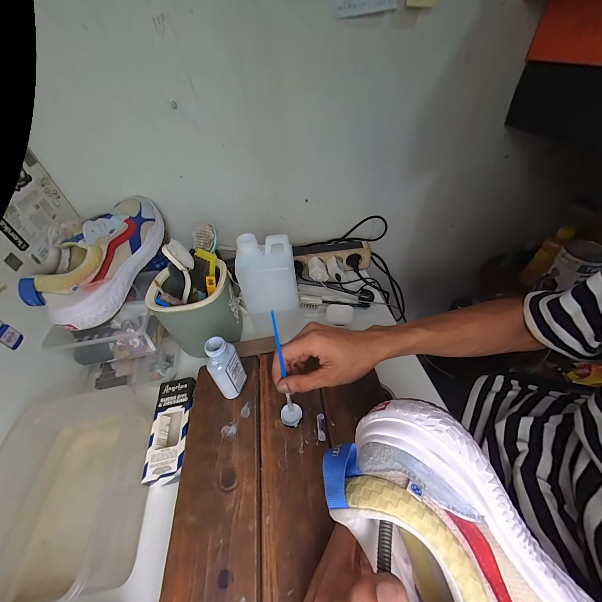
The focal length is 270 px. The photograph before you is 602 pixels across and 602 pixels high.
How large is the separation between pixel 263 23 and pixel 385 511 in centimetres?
63.5

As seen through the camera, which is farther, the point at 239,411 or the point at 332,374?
the point at 239,411

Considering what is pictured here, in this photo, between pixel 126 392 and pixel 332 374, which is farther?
pixel 126 392

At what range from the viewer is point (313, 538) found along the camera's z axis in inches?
11.30

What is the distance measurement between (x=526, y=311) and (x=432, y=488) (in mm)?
286

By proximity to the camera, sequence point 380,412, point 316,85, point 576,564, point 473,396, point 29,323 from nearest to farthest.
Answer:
point 380,412 → point 576,564 → point 29,323 → point 473,396 → point 316,85

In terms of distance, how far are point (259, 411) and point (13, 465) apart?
0.32 m

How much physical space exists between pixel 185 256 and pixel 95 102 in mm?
322

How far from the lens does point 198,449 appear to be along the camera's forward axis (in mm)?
353

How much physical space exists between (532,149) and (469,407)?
62.8cm

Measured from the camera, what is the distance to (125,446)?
374 mm

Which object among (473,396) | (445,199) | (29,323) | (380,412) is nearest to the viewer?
(380,412)

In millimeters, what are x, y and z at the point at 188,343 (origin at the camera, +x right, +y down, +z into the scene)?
(-198, 75, 470)

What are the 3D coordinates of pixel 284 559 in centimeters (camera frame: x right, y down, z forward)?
(-1.7, 26.7, 27.5)

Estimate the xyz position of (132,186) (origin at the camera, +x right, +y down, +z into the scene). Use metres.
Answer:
(-0.357, -0.242, 0.565)

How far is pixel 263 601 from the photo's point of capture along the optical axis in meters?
0.26

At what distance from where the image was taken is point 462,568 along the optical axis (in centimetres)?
15.3

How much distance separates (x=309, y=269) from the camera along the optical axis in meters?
0.61

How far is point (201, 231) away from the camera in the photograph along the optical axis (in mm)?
454

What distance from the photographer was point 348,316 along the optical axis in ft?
1.71

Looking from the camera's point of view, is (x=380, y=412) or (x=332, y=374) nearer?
(x=380, y=412)

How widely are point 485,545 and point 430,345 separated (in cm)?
21.6

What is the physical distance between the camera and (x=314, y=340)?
0.30 m
